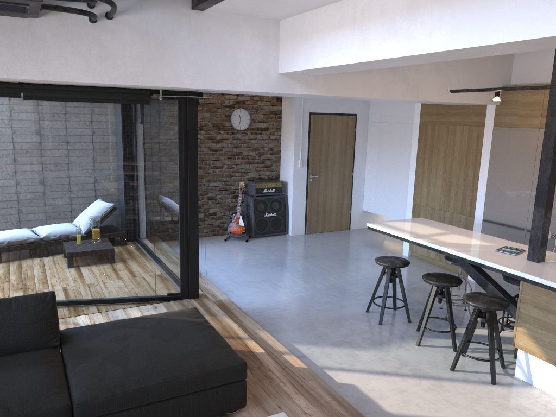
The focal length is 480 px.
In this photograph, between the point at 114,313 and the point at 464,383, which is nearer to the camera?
the point at 464,383

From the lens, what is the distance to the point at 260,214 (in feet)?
26.9

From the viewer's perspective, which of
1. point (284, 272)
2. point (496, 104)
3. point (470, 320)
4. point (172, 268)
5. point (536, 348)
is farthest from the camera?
point (284, 272)

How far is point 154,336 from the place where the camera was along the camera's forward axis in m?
3.21

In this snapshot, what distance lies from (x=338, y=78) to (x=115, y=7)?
7.11 ft

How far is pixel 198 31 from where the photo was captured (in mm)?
3914

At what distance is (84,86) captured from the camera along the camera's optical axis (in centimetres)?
400

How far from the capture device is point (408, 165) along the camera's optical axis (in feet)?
26.1

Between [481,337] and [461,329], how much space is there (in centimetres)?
22

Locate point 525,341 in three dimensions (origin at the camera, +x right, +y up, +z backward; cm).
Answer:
(194, -98, -376)

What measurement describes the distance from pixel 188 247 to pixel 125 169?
97cm

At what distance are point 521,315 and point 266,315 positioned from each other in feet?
7.89

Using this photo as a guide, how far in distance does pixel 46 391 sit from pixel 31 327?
0.57 metres

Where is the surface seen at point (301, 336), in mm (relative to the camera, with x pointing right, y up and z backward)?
(224, -1149, -4571)

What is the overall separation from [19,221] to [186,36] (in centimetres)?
231

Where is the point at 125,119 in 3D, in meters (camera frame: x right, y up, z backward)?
(-1.42, 0.89, -4.46)

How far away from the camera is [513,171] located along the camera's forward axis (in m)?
5.68

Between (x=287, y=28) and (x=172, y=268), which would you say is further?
(x=172, y=268)

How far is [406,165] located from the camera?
7.99 meters

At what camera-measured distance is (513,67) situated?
575cm

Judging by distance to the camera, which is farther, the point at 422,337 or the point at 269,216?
the point at 269,216

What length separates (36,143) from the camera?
4.35m

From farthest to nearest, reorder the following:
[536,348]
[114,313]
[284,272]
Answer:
[284,272], [114,313], [536,348]
